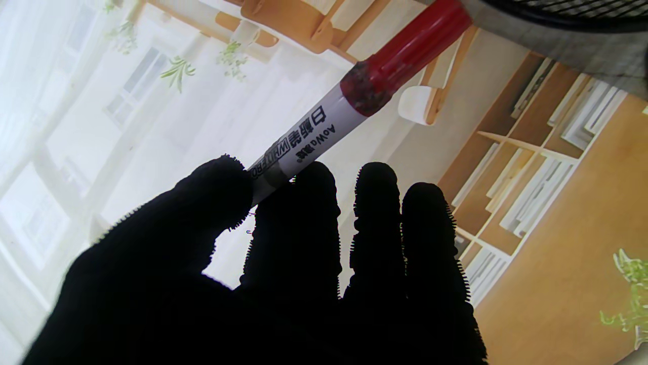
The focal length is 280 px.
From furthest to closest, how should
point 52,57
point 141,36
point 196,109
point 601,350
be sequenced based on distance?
point 52,57
point 141,36
point 196,109
point 601,350

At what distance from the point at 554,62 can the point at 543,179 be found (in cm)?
13.6

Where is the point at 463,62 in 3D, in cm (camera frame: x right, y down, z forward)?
(18.3, -15.4, 34.1)

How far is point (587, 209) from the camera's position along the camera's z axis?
11.62 inches

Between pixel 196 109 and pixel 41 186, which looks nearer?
pixel 196 109

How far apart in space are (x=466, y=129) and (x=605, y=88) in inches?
5.81

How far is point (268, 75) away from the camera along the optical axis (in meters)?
0.402

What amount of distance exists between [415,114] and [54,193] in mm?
640

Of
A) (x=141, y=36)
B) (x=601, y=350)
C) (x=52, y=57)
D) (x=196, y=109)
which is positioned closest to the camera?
(x=601, y=350)

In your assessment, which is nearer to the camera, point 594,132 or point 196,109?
point 594,132

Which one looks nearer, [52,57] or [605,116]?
[605,116]

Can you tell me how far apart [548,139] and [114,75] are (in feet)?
2.310

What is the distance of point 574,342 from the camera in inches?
11.63

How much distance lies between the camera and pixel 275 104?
394 millimetres

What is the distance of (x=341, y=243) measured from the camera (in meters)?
0.352

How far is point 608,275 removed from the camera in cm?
28.8

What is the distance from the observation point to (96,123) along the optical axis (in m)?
0.509

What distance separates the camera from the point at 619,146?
293 mm

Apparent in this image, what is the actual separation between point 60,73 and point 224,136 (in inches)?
18.60

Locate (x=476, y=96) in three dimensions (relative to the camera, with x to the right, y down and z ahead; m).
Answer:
(0.192, -0.109, 0.332)

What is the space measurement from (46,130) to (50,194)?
0.518ft

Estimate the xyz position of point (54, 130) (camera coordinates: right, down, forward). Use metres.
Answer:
(-0.538, -0.115, 0.558)

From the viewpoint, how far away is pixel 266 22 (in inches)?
16.27
